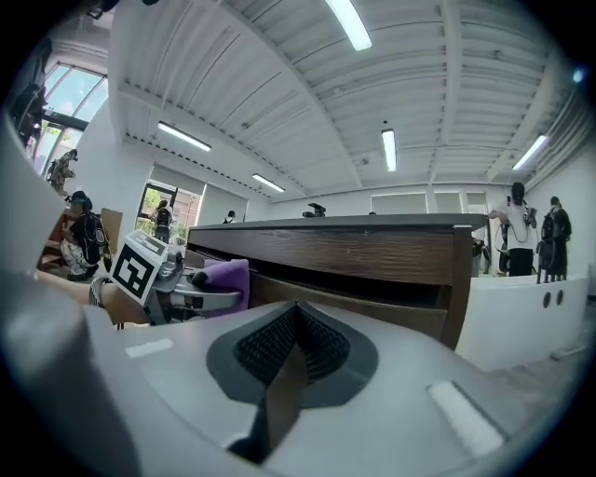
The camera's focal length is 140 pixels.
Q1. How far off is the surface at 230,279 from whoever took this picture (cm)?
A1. 19.1

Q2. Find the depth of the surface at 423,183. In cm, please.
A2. 297.8

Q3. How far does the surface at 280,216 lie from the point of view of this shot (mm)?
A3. 5574

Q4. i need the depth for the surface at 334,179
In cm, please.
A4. 396.1

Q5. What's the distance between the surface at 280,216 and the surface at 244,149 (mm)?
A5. 3063

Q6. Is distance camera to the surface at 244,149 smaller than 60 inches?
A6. No

